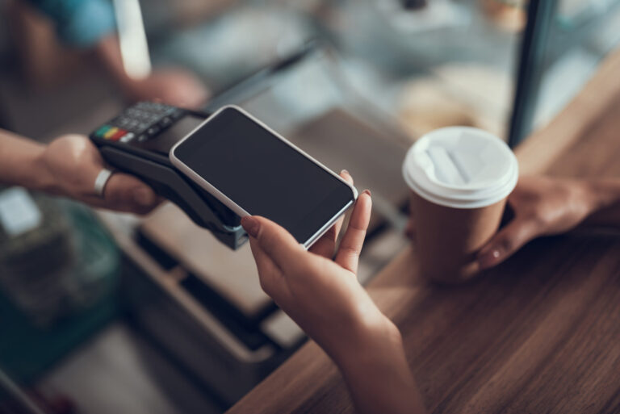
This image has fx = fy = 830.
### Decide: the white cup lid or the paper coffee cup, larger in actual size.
the paper coffee cup

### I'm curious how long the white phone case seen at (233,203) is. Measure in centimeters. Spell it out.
fourteen centimetres

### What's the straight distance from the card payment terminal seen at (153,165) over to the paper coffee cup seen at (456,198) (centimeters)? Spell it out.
twenty-four centimetres

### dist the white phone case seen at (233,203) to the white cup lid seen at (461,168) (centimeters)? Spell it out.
eighteen centimetres

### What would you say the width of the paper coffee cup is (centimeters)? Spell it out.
eight centimetres

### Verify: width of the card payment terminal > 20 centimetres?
no

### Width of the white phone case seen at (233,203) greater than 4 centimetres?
yes

